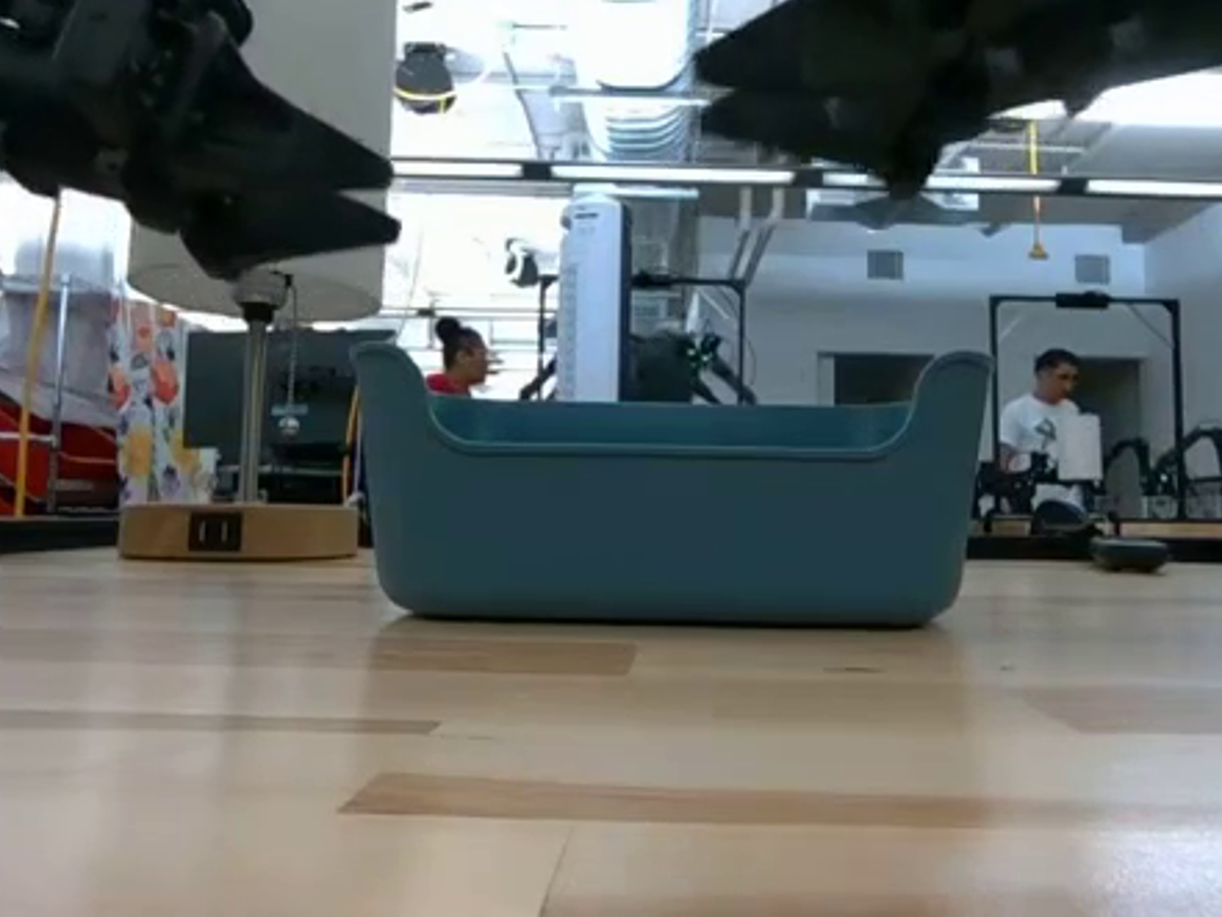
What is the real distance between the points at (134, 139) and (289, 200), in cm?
11.2
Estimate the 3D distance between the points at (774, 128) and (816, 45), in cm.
5.8
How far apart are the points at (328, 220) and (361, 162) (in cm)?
6.7
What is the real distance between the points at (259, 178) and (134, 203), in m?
0.071
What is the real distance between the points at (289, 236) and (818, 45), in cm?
25.1
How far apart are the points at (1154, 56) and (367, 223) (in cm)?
32.3
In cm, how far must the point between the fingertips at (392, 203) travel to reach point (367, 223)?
3.1
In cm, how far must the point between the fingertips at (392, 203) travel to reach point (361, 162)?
3.5
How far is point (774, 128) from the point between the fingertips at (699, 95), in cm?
3.6
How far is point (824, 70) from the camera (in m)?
0.293
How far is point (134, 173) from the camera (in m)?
0.355
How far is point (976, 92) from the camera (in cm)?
31.6
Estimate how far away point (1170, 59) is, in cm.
31.5
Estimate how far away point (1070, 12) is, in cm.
29.9
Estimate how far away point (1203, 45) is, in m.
0.311
